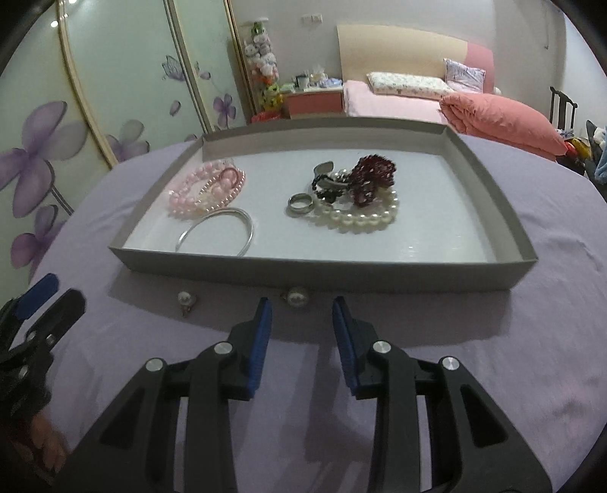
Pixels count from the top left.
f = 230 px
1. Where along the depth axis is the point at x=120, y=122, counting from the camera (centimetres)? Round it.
approx. 65 centimetres
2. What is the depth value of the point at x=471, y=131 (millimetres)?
approx. 773 millimetres
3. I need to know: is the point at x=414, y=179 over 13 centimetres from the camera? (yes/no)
yes
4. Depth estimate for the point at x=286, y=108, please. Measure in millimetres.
approx. 1690 millimetres
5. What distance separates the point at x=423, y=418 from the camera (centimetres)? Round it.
approx. 8 centimetres
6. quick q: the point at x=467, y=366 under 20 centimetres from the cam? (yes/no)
yes
